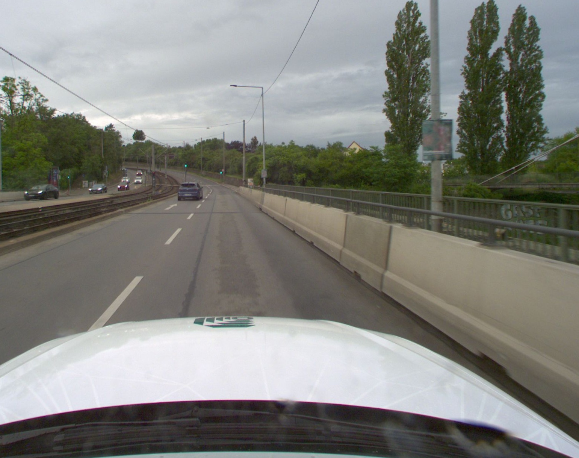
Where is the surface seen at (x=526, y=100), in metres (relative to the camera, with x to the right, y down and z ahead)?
(31.66, -17.68, 55.39)

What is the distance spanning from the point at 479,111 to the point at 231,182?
44.4 metres

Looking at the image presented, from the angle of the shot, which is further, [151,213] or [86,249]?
[151,213]

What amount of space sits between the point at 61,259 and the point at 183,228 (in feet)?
15.7

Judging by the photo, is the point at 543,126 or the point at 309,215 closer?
the point at 309,215

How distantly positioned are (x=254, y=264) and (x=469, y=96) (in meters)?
60.6

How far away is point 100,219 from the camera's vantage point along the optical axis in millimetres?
13213

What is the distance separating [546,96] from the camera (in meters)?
55.2

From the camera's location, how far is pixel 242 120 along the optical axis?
2299 inches

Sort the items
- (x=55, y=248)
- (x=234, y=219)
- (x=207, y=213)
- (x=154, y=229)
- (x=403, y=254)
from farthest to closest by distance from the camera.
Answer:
(x=207, y=213) > (x=234, y=219) > (x=154, y=229) > (x=55, y=248) > (x=403, y=254)

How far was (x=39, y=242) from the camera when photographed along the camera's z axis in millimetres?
8212

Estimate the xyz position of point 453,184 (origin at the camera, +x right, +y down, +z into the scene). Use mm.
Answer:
(19293, -5609, 48939)

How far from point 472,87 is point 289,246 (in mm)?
57796

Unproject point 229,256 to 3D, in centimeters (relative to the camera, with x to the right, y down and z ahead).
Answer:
(-125, 54, 725)

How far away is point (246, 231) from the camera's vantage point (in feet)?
35.6

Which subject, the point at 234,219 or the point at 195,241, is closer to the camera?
the point at 195,241

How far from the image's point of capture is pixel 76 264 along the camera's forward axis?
6.19 m

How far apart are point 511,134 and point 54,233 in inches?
2414

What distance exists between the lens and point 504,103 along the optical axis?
177 feet

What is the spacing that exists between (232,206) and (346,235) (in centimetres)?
1421

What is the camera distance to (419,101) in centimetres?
5336

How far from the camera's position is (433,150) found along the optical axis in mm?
7831

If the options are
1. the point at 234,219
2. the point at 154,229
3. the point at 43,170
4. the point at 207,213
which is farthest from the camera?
the point at 43,170
